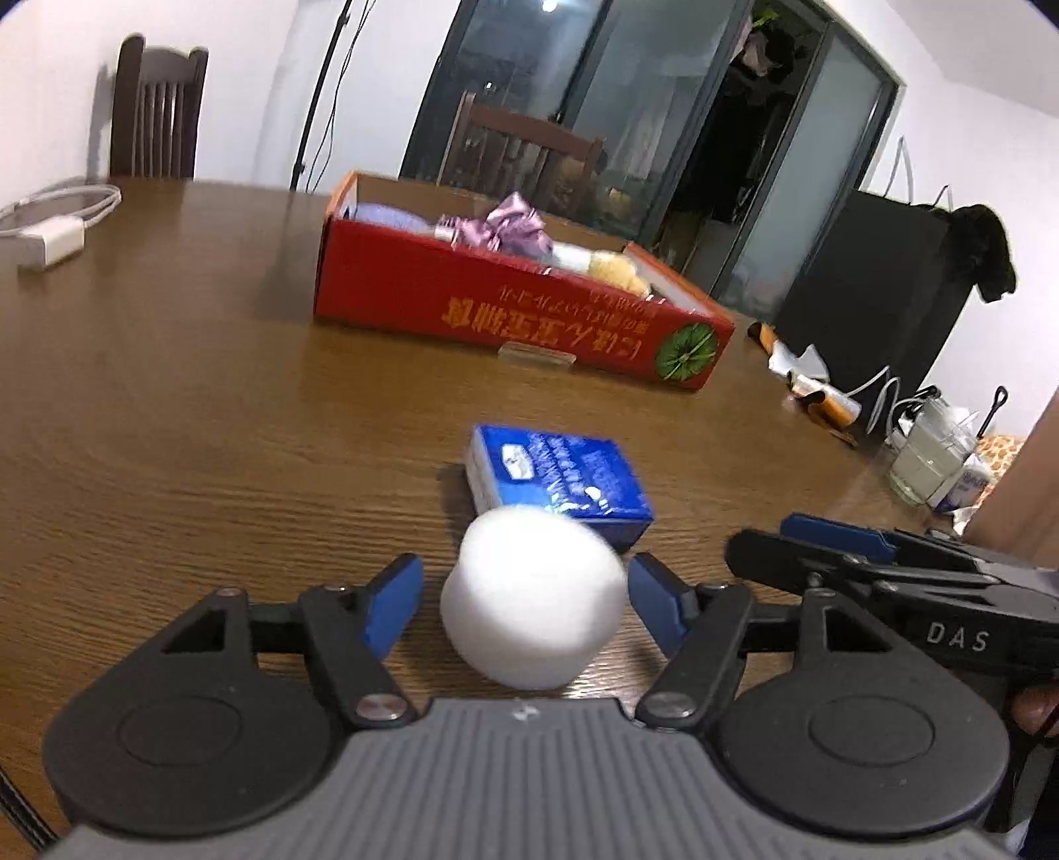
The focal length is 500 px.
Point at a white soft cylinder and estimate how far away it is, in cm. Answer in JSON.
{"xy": [535, 589], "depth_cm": 14.3}
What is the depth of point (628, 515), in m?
0.203
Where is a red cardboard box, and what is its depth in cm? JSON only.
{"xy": [380, 276], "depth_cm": 28.4}
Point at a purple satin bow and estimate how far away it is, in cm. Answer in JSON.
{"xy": [513, 228], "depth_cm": 44.2}
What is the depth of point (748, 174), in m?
2.768
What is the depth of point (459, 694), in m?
0.139
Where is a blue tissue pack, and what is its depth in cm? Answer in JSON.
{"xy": [582, 479], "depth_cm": 20.7}
